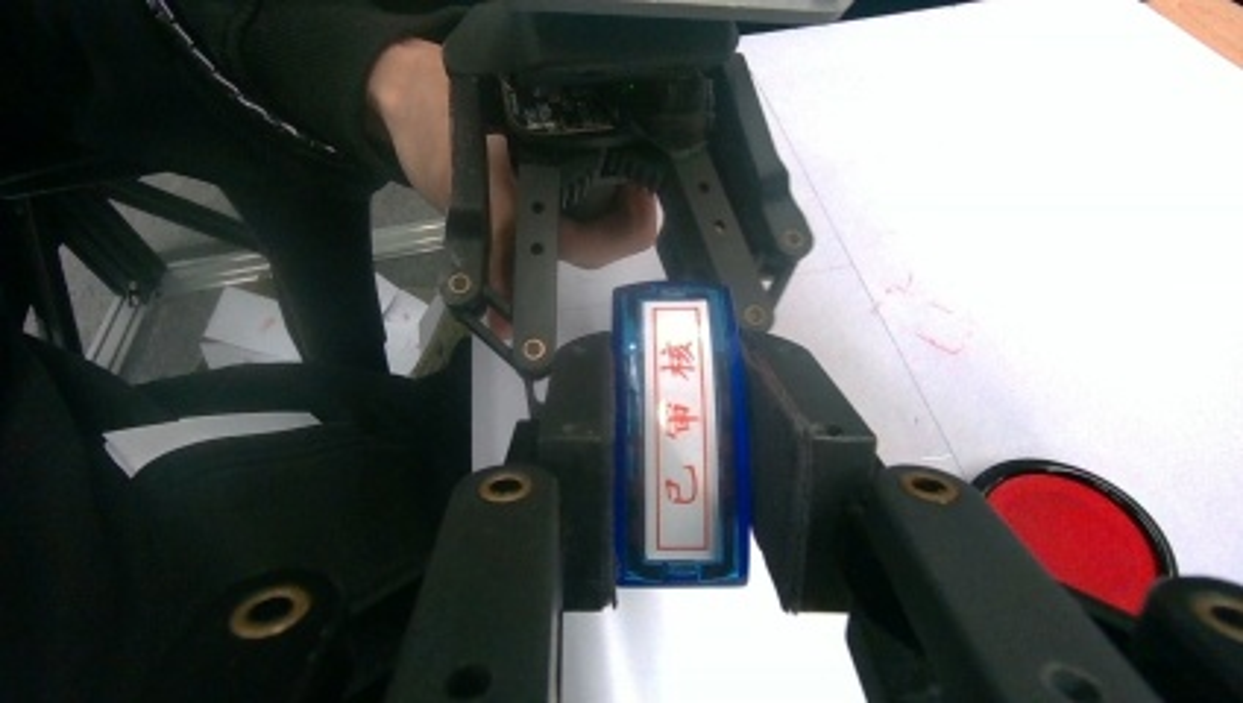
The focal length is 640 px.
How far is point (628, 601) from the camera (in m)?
0.237
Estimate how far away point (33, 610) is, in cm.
20.6
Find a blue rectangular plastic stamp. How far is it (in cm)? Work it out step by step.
Position in the image: (684, 490)
Edges: (679, 284), (684, 583)
Apparent size = √((684 − 679)² + (583 − 284)²) = 299 px
Physical size ≈ 4.4 cm
Depth = focal length × physical size / apparent size = 640 × 4.4 / 299 = 9.4 cm
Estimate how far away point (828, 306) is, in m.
0.316
